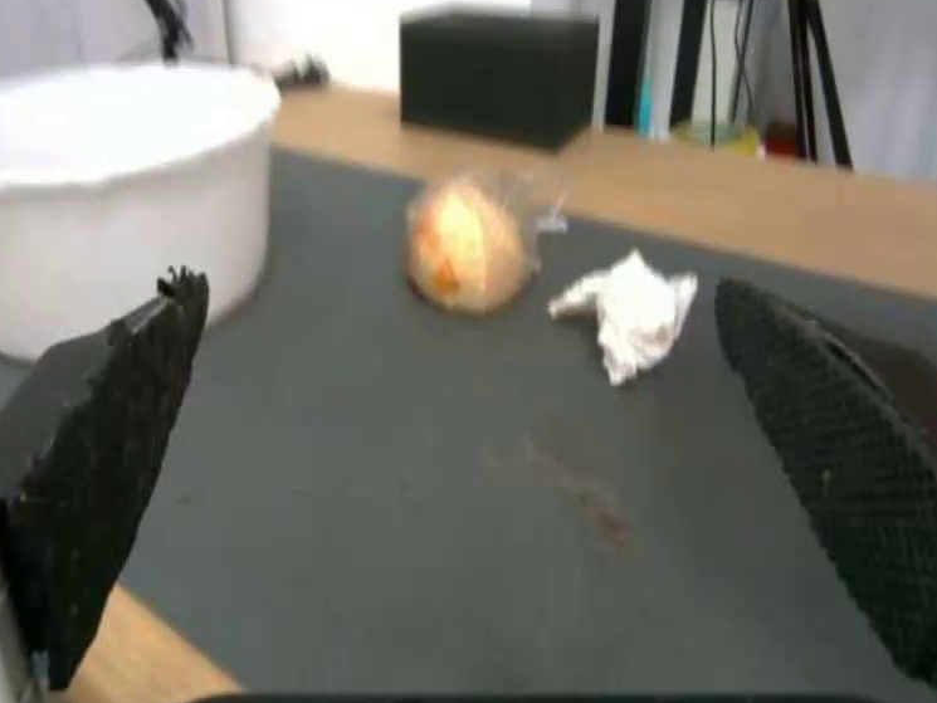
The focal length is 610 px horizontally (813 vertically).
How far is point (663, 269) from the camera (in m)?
0.422
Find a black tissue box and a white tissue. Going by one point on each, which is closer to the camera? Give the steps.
Black tissue box: pixel (502, 73), depth ≈ 66.8 cm
White tissue: pixel (640, 306), depth ≈ 33.5 cm
Compare the depths: 33.5 < 66.8
Closer: white tissue
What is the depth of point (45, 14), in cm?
110.0
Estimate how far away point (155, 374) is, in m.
0.105
